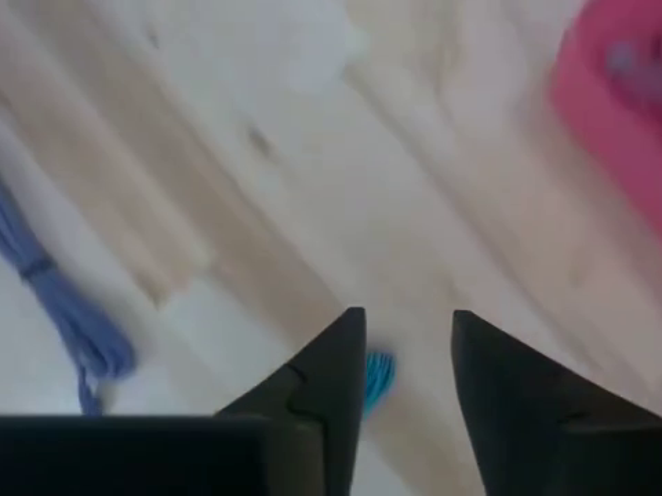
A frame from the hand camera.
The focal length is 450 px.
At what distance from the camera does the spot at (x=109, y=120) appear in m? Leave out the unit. 0.247
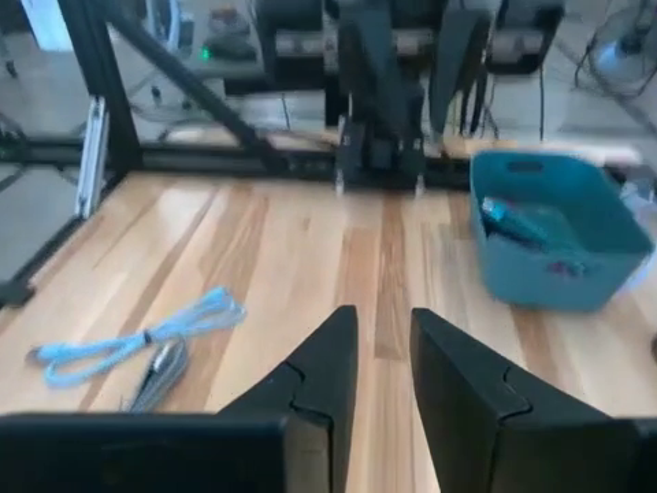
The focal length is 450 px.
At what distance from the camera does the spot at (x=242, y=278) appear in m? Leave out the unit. 0.471
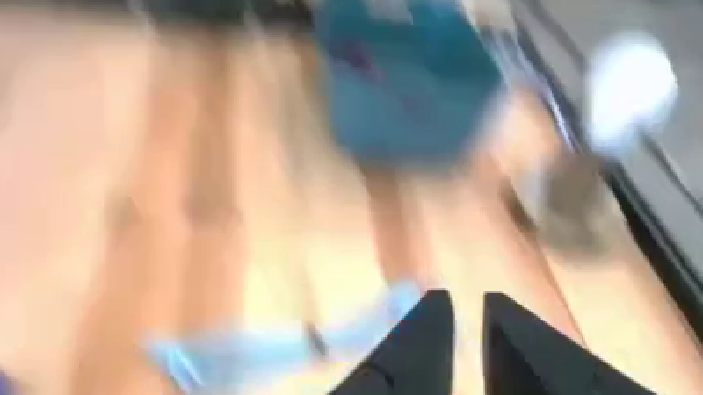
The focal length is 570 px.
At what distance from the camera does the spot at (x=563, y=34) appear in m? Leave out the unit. 3.156
